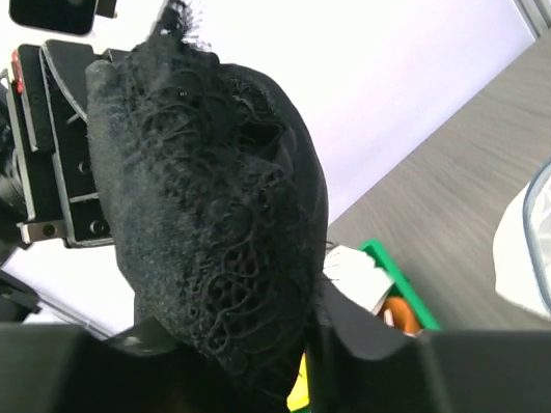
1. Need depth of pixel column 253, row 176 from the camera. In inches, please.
3.2 in
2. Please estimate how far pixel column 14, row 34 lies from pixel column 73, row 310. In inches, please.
21.5 in
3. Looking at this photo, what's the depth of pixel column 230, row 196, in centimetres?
7.9 cm
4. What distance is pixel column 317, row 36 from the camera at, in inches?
26.6 in
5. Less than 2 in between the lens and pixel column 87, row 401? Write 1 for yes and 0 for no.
1
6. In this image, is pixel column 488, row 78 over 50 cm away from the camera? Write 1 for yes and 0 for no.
1
